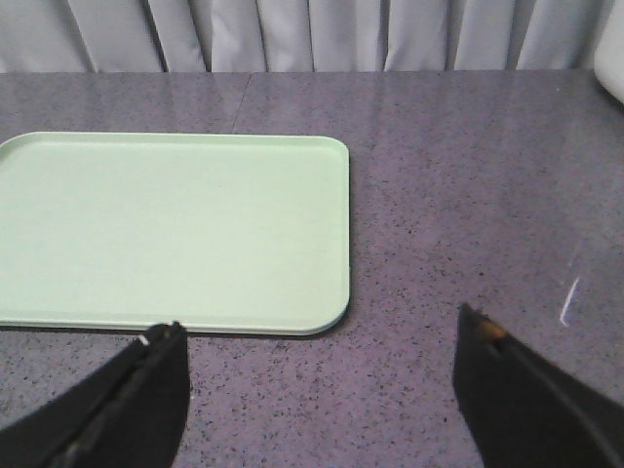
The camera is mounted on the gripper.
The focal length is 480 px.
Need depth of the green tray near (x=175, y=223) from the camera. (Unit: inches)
roughly 17 in
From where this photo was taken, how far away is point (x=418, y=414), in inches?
roughly 11 in
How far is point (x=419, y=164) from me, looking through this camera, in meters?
roughly 0.50 m
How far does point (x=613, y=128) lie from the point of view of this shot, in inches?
roughly 22 in
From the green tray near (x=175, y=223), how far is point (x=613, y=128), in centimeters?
roughly 49 cm
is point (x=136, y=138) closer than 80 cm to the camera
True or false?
true
